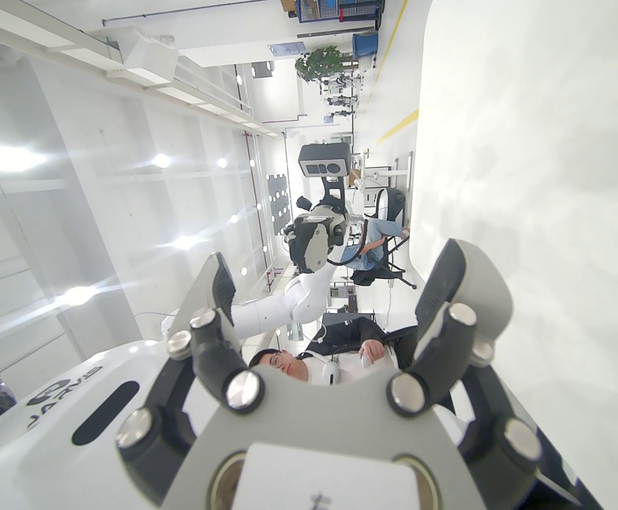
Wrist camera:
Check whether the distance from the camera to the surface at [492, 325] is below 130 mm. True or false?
true
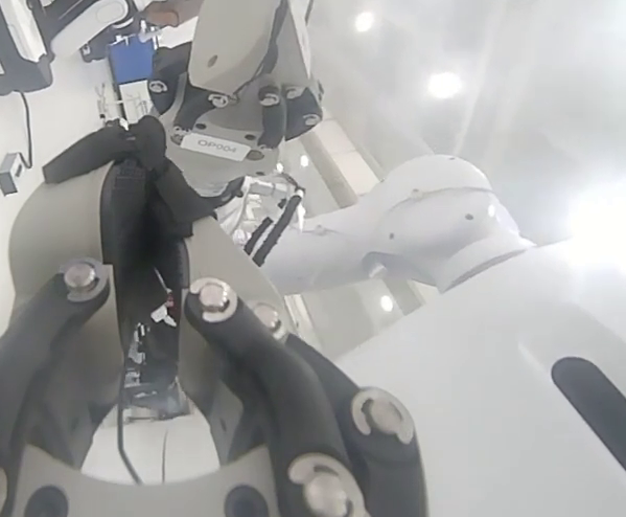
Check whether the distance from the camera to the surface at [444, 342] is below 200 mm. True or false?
false
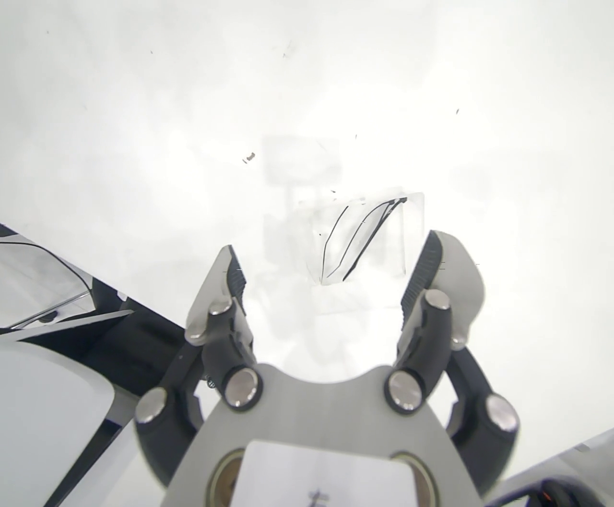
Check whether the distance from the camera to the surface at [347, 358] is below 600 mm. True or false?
true
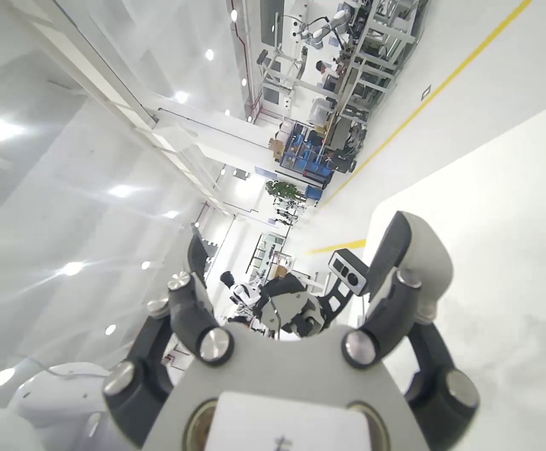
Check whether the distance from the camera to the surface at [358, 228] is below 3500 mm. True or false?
true
